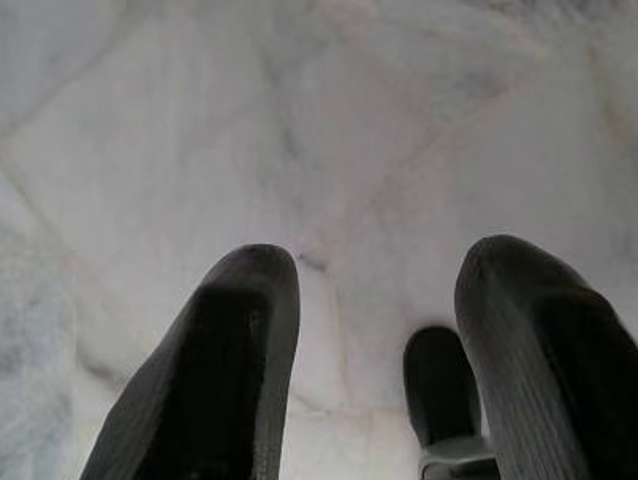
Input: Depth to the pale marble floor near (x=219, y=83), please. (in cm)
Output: 70.8 cm
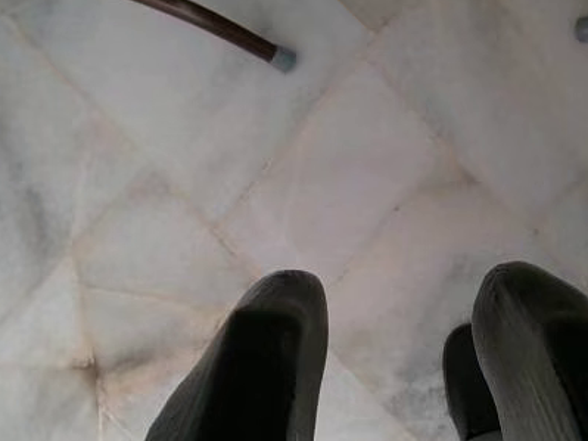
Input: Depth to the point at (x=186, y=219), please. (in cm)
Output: 71.9 cm
